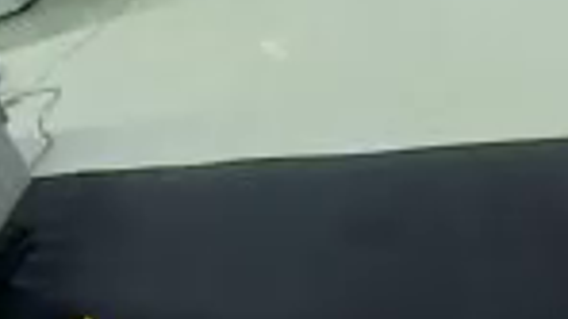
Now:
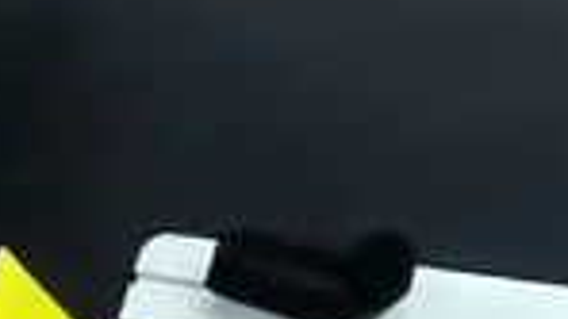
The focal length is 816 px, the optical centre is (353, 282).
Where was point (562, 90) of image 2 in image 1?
[390, 275]
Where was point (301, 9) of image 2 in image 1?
[218, 229]
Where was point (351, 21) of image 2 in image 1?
[249, 235]
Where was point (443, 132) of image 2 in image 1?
out of view
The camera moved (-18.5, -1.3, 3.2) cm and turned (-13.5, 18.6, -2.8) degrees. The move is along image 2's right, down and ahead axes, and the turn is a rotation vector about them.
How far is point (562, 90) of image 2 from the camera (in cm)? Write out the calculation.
Same point in image 1: (390, 275)
Lens distortion: too large to triangulate
Depth by eye ≈ 31.8 cm
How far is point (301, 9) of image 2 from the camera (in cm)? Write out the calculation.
Same point in image 1: (218, 229)
Lens distortion: too large to triangulate
Depth by eye ≈ 35.2 cm
